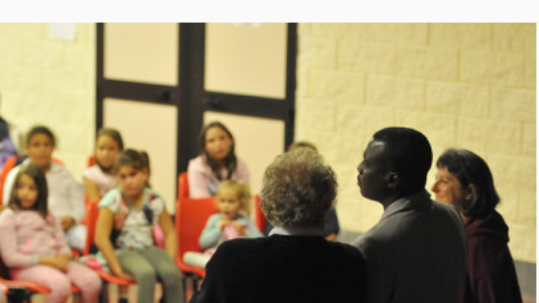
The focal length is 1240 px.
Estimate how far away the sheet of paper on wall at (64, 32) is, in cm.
967.2
